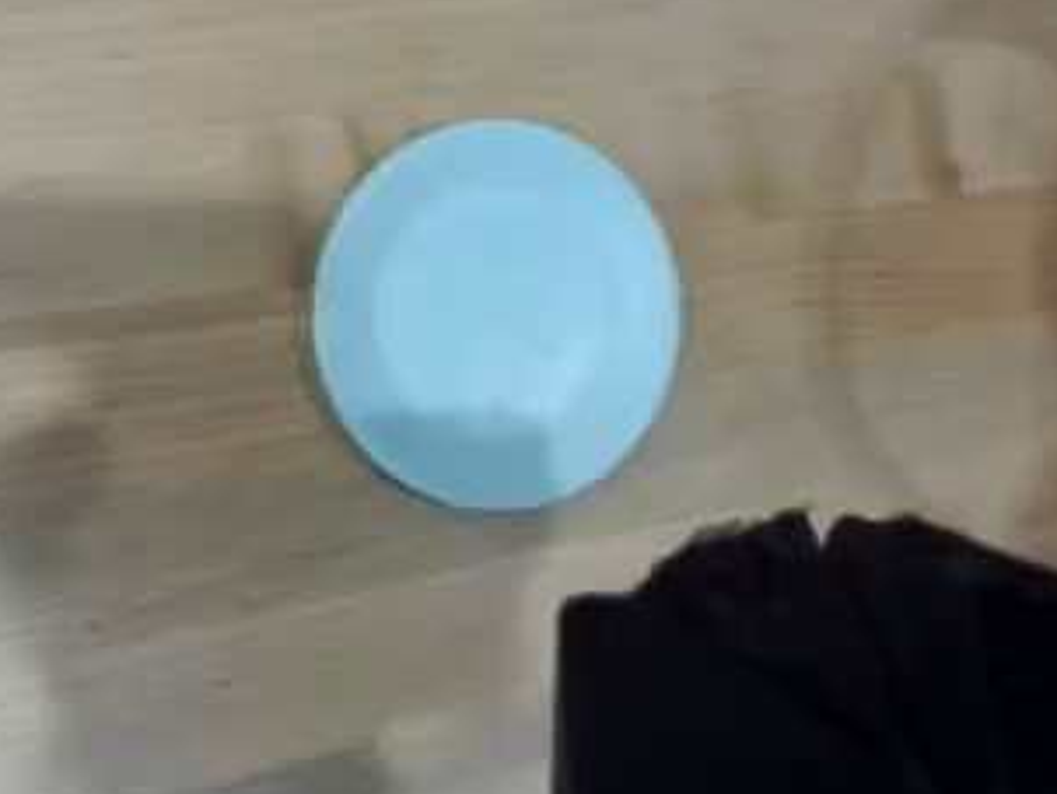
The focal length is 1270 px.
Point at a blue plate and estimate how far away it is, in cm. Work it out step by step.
Location: (495, 285)
Opposite edges: (495, 120), (495, 508)
Size in pixels = 508 - 120 = 388 px
Real size ≈ 11.4 cm
Depth = focal length · real size / size in pixels = 1270 · 11.4 / 388 = 37.3 cm
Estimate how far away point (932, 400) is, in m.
0.45
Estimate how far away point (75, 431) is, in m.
0.34
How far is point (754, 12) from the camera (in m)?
0.41
